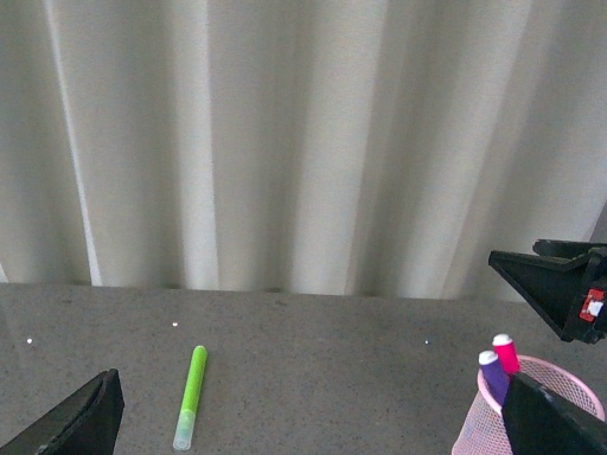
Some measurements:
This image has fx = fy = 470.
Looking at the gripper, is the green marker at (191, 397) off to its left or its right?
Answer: Should be left.
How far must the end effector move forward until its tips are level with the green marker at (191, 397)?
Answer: Still 27.3 centimeters.
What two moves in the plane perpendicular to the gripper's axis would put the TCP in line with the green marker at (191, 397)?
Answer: The gripper should go 8.1 centimeters left and 25.4 centimeters down.
